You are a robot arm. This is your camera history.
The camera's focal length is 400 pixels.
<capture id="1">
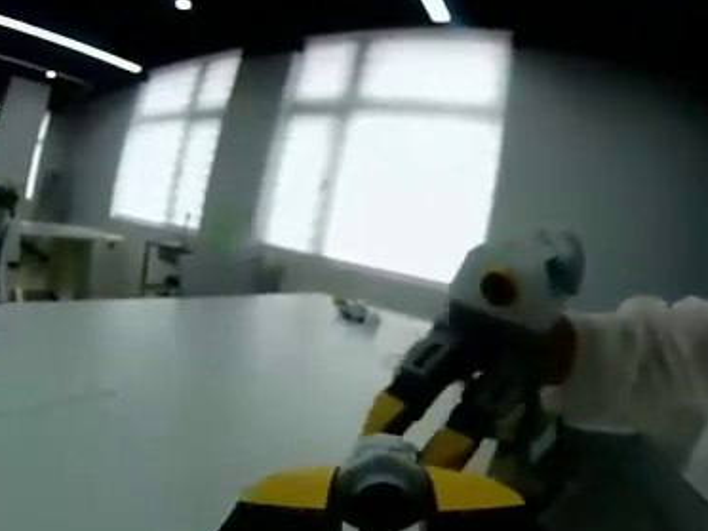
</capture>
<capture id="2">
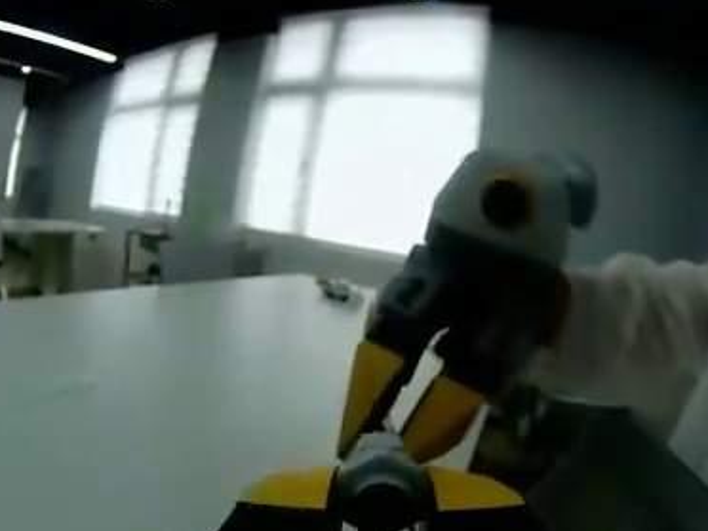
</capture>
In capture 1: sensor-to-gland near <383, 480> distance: 9 cm.
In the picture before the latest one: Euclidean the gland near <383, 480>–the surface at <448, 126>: 261 cm.
